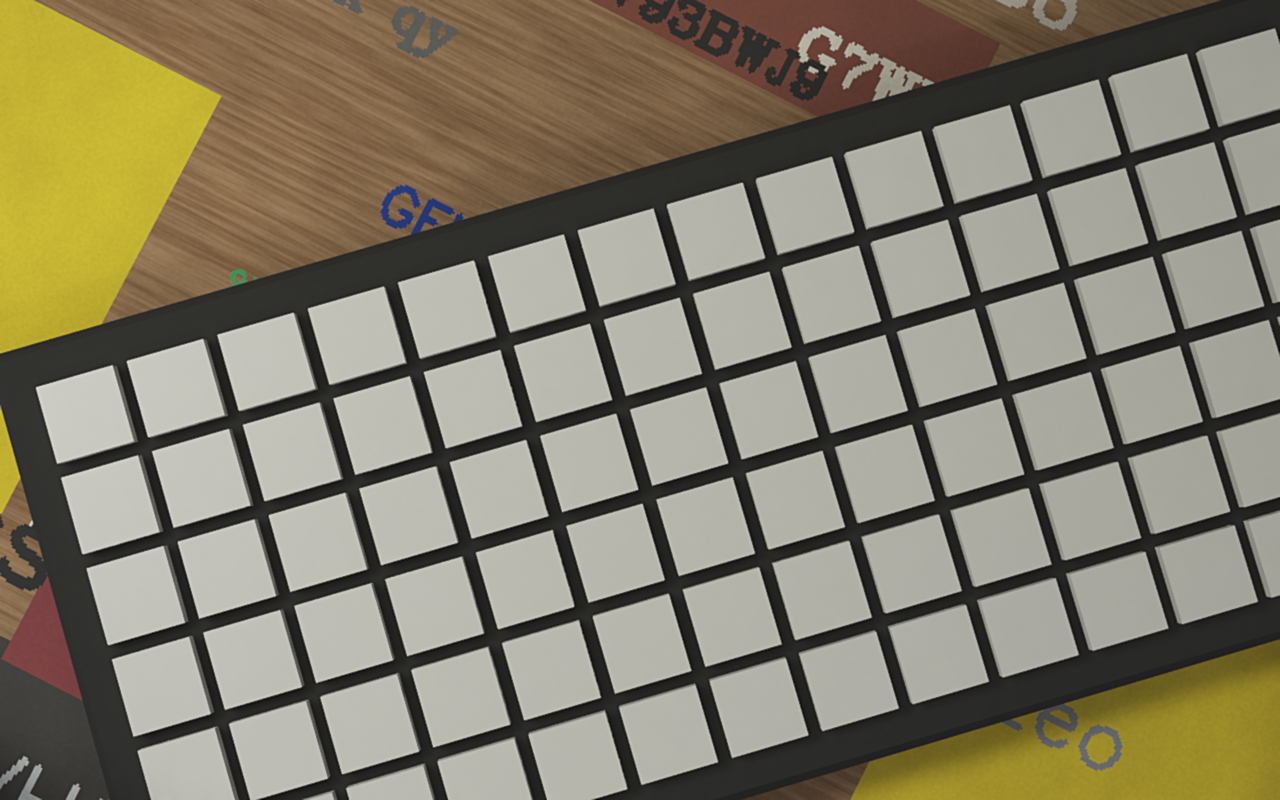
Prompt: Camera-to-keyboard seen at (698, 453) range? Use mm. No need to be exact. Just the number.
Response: 359

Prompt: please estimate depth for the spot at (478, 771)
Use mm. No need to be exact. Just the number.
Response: 355

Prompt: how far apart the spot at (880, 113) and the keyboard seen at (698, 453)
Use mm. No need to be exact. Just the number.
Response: 80

